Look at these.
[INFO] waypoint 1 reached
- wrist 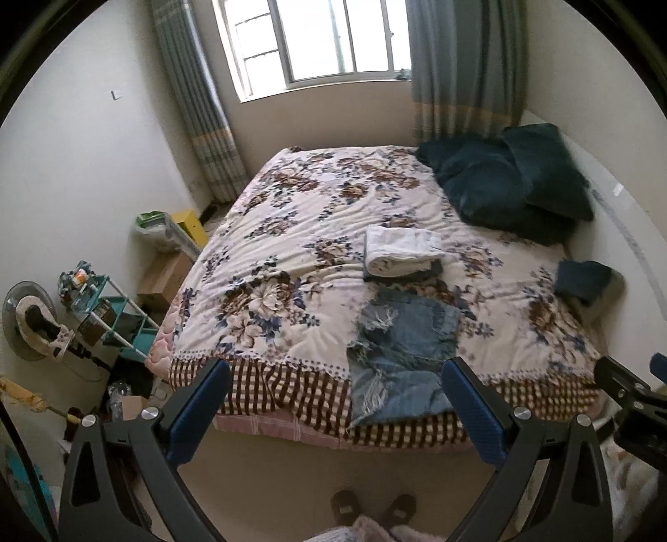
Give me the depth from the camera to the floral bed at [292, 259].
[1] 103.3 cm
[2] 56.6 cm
[1]
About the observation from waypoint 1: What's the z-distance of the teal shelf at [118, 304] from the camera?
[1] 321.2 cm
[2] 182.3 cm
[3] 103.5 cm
[3]
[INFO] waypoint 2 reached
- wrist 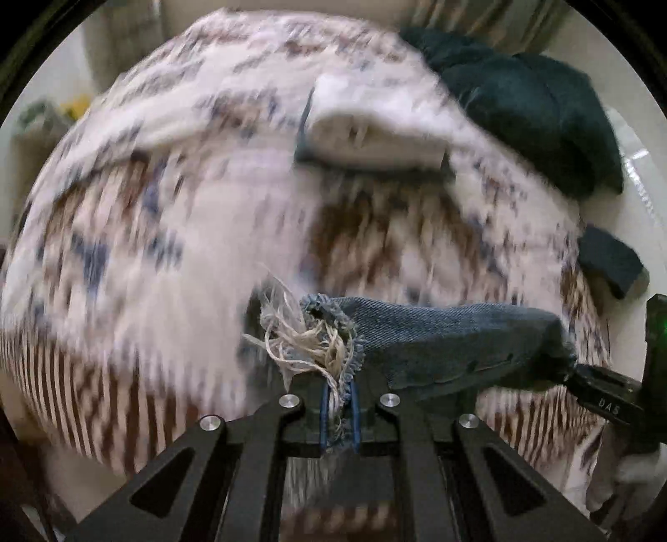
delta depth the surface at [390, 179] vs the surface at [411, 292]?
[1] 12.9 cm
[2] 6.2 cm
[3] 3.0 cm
[2]
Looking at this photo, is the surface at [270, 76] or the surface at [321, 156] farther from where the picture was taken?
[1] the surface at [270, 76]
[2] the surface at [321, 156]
[1]
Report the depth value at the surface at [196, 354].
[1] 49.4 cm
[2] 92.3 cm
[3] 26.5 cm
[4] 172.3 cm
[3]
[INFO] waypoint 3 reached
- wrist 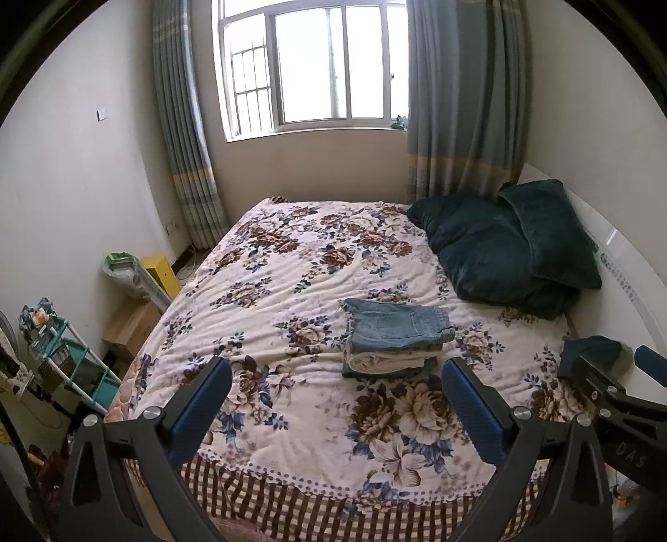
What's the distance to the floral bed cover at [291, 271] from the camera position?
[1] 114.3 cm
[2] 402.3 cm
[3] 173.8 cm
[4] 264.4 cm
[1]
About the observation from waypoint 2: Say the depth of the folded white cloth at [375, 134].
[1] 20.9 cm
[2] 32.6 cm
[2]
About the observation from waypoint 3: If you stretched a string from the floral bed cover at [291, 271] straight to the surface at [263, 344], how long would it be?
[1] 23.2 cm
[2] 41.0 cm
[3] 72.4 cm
[2]
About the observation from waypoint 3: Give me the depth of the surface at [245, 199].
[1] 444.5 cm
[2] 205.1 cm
[2]
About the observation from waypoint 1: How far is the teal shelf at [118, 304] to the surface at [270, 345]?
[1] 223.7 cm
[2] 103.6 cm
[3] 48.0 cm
[2]
